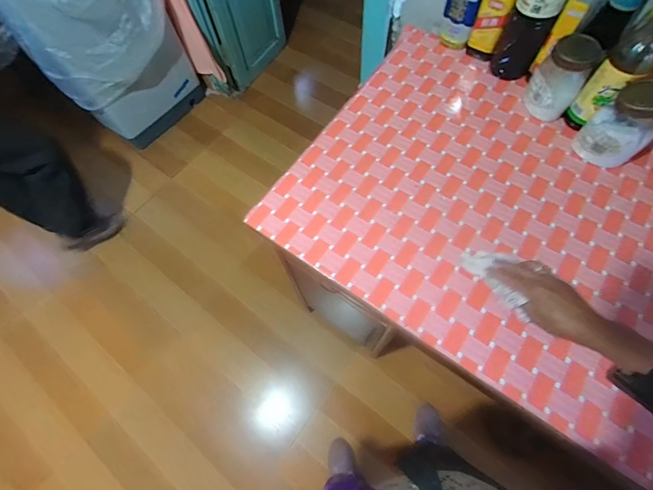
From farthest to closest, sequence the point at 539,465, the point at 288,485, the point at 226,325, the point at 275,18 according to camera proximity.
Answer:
the point at 275,18
the point at 226,325
the point at 288,485
the point at 539,465

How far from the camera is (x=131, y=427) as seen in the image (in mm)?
1206

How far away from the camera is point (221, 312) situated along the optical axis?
1.398 meters

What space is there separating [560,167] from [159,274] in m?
1.420

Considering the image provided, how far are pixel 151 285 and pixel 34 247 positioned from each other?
1.943ft

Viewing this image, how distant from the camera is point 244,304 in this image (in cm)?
139.6

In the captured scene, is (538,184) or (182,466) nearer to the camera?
(538,184)

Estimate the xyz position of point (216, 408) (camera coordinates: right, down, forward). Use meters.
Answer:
(-0.401, 0.596, 1.209)

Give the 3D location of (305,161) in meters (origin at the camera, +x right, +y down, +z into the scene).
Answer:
(-0.043, -0.171, 0.677)

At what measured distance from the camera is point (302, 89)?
77.51 inches

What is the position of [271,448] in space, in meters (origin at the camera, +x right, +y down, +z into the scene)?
(-0.193, 0.710, 1.159)

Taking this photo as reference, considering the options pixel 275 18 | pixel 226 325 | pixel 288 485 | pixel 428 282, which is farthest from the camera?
pixel 275 18

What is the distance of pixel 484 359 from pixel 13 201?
1.641m

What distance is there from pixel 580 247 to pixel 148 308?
1.439 m

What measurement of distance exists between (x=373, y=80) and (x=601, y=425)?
750mm

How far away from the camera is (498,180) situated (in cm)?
63.6

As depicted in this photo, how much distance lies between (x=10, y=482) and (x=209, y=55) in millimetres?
1859

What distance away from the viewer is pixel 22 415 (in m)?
1.236

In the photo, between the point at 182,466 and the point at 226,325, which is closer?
the point at 182,466

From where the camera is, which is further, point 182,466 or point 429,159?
point 182,466

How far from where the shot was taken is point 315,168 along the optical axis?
0.670 metres

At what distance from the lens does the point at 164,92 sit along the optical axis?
1.569 metres

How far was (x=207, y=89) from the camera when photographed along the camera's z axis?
5.881 ft
